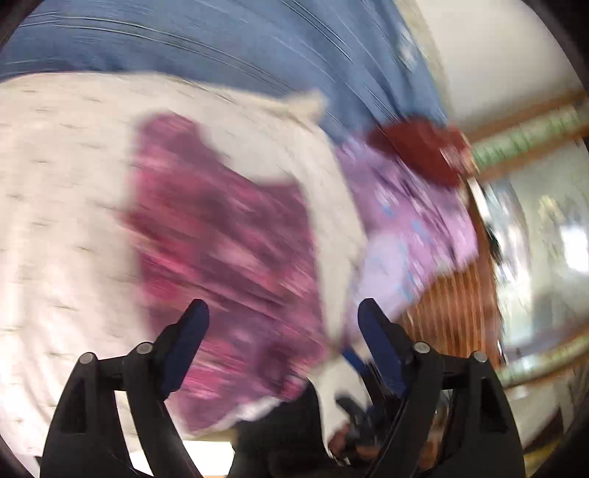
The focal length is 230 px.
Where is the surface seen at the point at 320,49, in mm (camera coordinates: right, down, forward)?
(65, -350, 301)

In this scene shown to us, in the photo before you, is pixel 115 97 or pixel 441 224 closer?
pixel 115 97

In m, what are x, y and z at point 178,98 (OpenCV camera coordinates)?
(-0.151, -0.203, 0.251)

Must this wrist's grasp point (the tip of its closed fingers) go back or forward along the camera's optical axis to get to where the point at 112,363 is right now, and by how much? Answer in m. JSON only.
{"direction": "back", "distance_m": 0.071}

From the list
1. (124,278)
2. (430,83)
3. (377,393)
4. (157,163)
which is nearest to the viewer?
(124,278)

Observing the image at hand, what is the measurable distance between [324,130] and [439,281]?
112.2cm

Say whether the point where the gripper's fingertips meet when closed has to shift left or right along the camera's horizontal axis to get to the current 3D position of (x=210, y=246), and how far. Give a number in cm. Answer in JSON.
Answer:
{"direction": "left", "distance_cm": 7.3}

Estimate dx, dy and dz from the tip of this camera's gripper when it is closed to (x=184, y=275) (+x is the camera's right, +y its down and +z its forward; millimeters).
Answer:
(-89, -4, 57)

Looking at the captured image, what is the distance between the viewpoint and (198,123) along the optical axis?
0.879 feet

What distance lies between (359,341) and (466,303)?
106.7 centimetres

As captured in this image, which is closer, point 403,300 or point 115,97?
point 115,97

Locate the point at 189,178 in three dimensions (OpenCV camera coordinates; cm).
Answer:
(-10.5, -6.9, 22.9)

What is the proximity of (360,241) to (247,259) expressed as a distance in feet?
0.941

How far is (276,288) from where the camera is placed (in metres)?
0.253

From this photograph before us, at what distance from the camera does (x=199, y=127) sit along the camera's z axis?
0.270m

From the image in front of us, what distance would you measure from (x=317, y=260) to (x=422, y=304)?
1.184 meters

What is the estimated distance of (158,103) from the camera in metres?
0.227

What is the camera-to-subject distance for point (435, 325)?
3.521 ft

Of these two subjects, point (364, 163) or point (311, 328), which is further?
point (364, 163)

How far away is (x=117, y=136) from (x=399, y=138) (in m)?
0.614

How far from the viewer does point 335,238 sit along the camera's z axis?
415mm

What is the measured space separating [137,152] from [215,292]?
17.7 centimetres

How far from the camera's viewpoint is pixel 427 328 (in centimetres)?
111.2

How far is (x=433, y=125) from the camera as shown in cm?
46.0

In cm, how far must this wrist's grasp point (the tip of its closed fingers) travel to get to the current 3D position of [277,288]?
12.5

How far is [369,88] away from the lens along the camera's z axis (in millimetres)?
416

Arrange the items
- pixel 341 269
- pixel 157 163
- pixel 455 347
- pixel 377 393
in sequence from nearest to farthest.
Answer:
pixel 157 163
pixel 377 393
pixel 341 269
pixel 455 347
